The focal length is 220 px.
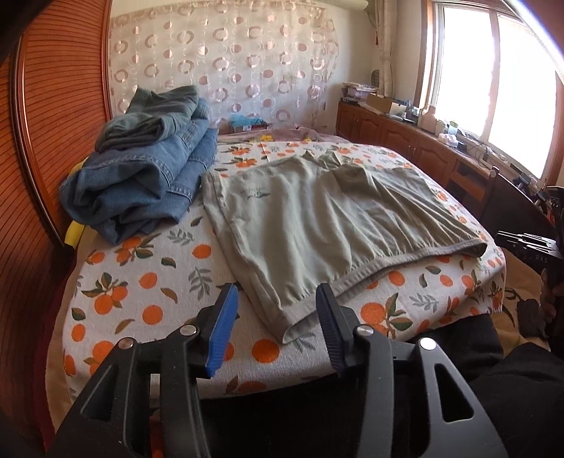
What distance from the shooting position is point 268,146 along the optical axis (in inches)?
18.27

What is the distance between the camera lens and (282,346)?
0.153 m

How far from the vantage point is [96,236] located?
0.739 ft

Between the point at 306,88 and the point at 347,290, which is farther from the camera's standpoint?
the point at 306,88

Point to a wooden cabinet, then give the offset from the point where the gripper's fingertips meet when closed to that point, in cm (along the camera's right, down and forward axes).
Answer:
(405, 141), offset (98.1, -75.6, 119.9)

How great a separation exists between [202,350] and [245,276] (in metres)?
0.121

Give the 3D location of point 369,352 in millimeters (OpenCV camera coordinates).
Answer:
(32, 40, 63)

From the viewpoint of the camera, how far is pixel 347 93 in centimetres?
183.6

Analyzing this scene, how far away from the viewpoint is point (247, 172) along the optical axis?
13.59 inches

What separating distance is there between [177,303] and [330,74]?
237.4cm

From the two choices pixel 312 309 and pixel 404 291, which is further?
pixel 404 291

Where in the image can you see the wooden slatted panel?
(53, 141)

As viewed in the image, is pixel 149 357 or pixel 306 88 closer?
pixel 149 357

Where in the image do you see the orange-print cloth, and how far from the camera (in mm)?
[148,282], 186 mm

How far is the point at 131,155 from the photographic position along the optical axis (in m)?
0.188

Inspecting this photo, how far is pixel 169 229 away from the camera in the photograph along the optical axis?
0.244m

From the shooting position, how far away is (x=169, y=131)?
22.3 centimetres

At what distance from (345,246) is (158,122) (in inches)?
9.96

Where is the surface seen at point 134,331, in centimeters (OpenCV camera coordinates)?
(-12.2, 8.2, 14.7)

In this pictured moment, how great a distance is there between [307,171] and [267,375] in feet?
0.994
